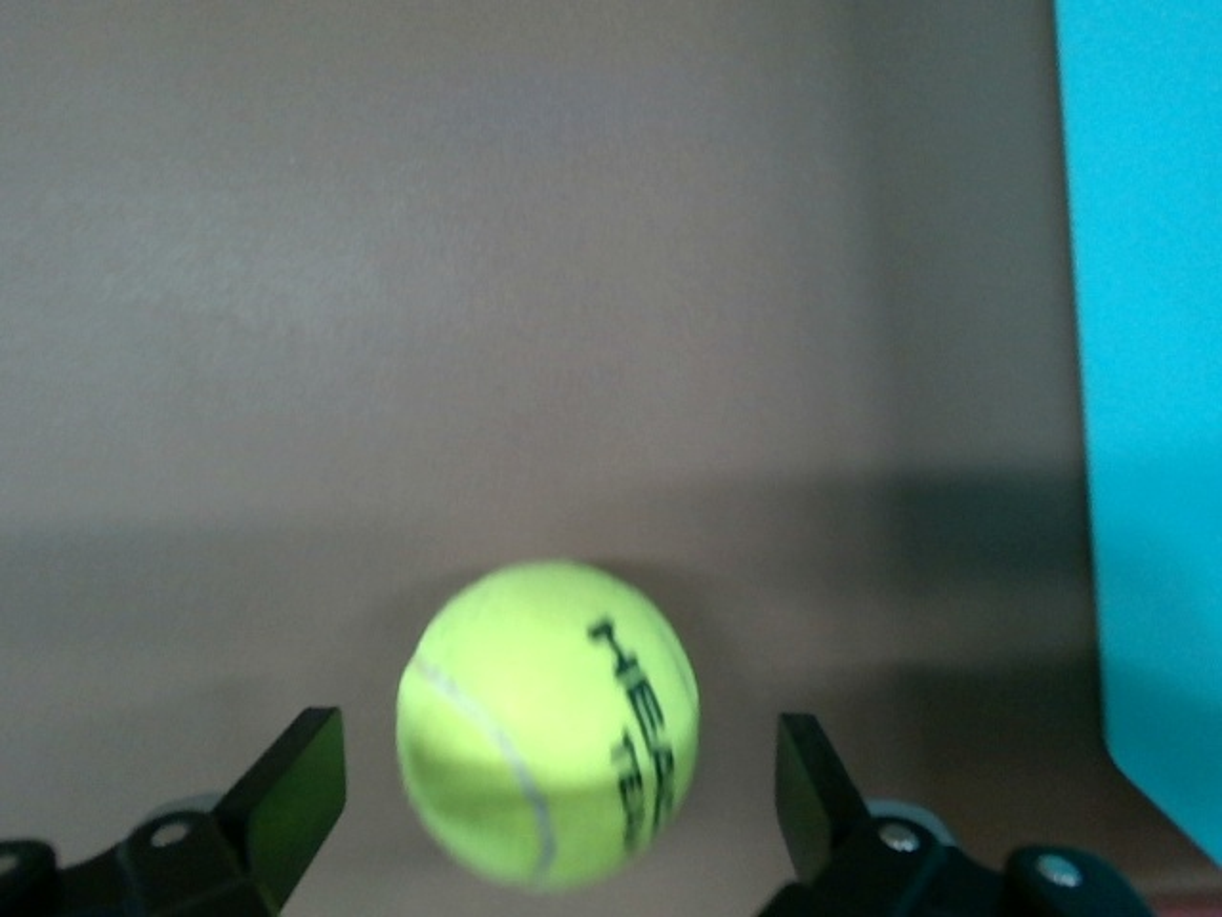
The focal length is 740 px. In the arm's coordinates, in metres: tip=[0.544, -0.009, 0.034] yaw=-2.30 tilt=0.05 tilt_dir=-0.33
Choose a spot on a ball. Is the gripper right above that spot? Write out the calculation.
Ball: pixel (548, 717)
Going straight down, the gripper lands at: (567, 730)
Error right in the picture ≈ -0.001 m
Error up in the picture ≈ 0.016 m
Picture right, in the arm's axes = (cos(yaw), sin(yaw)) = (cos(-2.30), sin(-2.30)) = (-0.666, -0.746)
Picture up, in the arm's axes = (-sin(yaw), cos(yaw)) = (0.746, -0.666)
Move = error right × picture right + error up × picture up = -0.001 × (-0.666, -0.746) + 0.016 × (0.746, -0.666) = (0.013, -0.010) m
New position = tip + move = (0.544, -0.009) + (0.013, -0.010) = (0.557, -0.019) m
Distance to move = √(0.013² + (-0.010)²) = 0.016 m
Lined up (within 0.02 m)? 0.016 < 0.02, so yes
